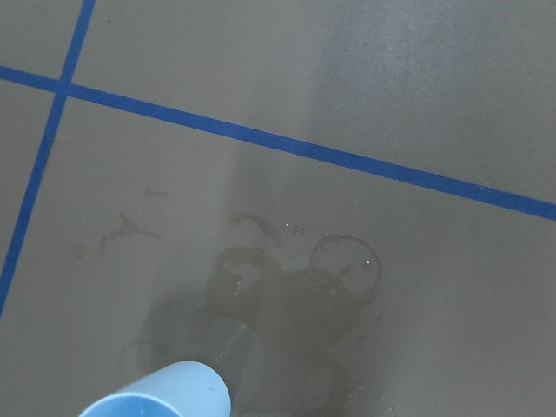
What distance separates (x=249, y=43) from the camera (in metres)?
0.280

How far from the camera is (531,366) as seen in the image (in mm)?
249

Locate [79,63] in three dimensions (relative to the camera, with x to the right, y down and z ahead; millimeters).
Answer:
(-147, -106, 297)

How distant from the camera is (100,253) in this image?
0.288 m

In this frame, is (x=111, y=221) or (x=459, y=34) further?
(x=111, y=221)

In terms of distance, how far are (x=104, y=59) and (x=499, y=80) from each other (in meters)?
0.274

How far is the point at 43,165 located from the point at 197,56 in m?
0.141

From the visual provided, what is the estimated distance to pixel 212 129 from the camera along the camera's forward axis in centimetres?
28.1

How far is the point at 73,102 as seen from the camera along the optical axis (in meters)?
0.296

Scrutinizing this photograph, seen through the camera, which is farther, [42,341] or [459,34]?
[42,341]

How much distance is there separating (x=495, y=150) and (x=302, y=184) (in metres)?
0.125

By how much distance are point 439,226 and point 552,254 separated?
7.0 cm

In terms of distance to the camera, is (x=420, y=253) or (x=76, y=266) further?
(x=76, y=266)

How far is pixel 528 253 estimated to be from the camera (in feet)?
0.826

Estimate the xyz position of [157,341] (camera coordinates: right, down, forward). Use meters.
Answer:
(-0.084, 0.094, 0.280)

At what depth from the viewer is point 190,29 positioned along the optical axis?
286mm

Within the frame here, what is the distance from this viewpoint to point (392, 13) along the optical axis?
0.269m

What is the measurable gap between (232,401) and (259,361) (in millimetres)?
33

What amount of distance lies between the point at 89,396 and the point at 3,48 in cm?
26.9

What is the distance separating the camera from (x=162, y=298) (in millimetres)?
280

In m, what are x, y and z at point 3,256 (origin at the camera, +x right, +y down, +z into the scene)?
(-0.205, 0.037, 0.298)
